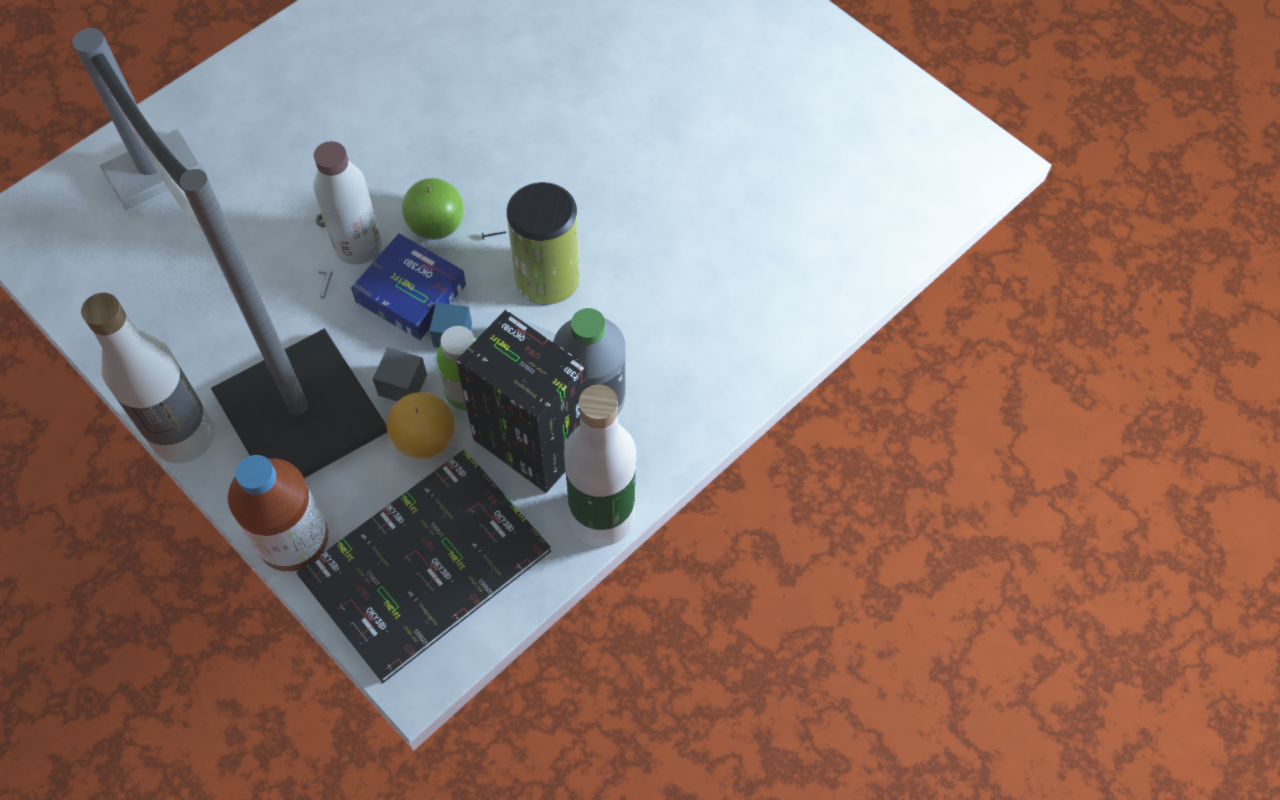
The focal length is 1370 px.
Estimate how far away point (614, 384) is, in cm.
124.9
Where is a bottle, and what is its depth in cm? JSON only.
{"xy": [148, 383], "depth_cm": 115.7}
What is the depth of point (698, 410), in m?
1.315
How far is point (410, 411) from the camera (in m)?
1.246
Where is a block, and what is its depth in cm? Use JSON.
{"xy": [399, 374], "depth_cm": 128.8}
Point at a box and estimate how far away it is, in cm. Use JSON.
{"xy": [408, 285], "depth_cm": 134.1}
